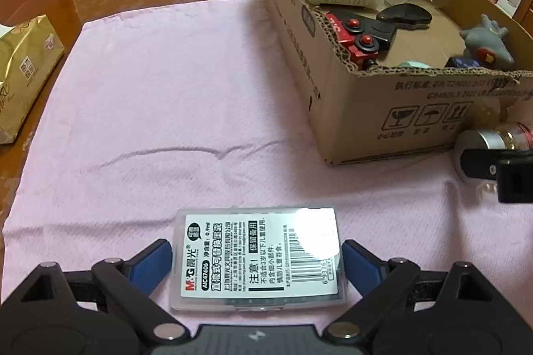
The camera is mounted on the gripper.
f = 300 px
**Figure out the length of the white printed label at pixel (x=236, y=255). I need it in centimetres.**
Around 7.8 centimetres

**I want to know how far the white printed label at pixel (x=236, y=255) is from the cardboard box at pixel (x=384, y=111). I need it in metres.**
Around 0.105 metres

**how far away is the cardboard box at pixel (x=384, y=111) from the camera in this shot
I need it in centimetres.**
Around 14.2 centimetres

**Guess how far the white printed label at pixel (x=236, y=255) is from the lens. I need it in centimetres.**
Around 13.9 centimetres

